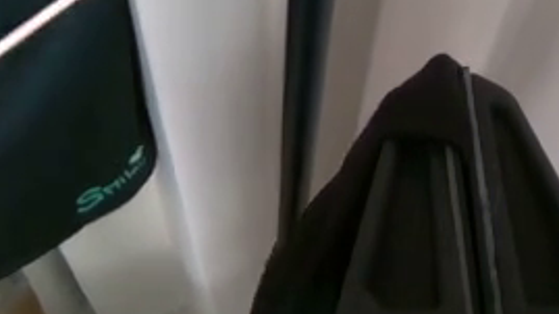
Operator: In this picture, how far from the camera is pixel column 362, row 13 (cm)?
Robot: 53.7 cm
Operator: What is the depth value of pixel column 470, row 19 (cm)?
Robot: 58.6 cm
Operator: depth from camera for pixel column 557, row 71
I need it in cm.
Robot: 57.5 cm
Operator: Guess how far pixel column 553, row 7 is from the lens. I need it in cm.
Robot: 54.1 cm
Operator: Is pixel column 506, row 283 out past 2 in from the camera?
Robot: Yes
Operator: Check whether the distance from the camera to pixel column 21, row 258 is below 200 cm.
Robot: Yes
